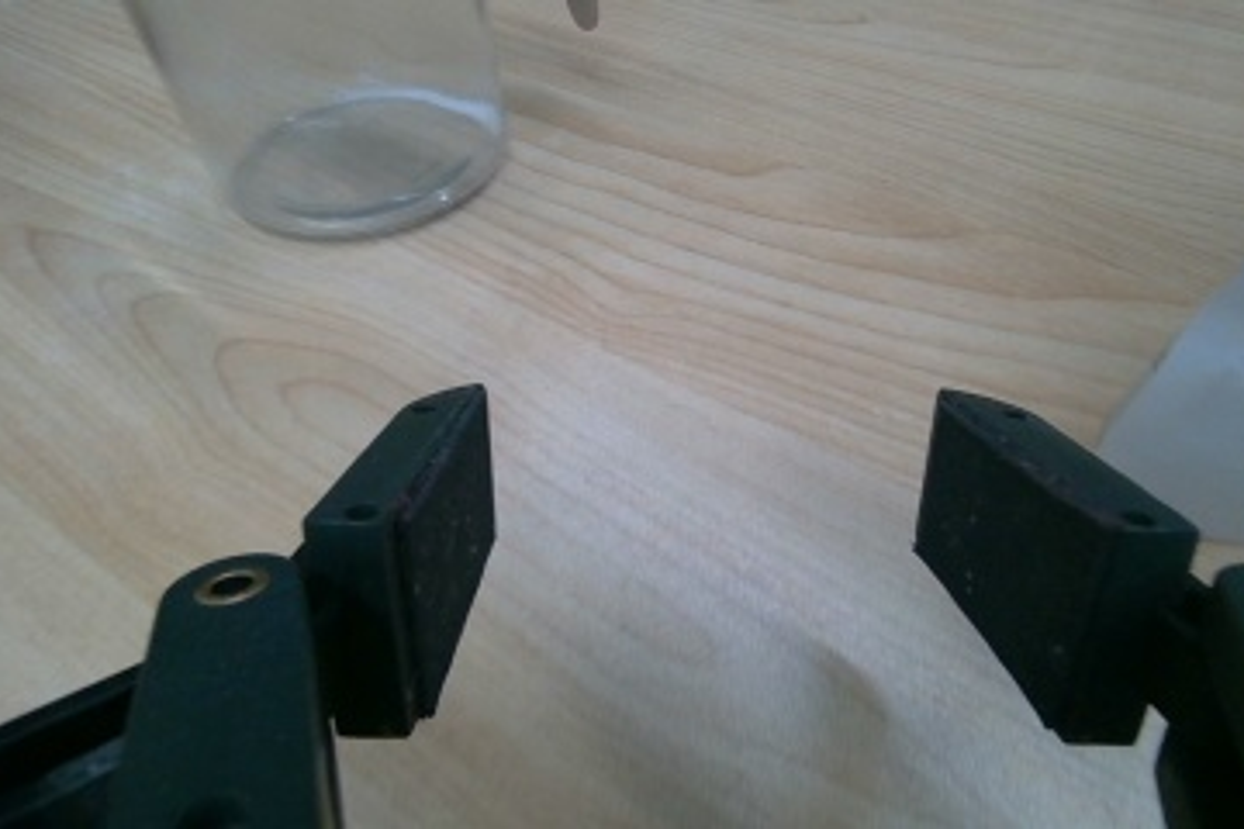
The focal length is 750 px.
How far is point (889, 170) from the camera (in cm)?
20.3
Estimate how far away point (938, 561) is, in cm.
9.6
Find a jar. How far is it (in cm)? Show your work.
Pixel: (347, 119)
Opposite edges: (184, 120), (502, 120)
Size in the image = 502 - 184 = 318 px
Actual size ≈ 7.3 cm
Distance = focal length * actual size / size in the image = 750 * 7.3 / 318 = 17.2 cm
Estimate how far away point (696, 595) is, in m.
0.126
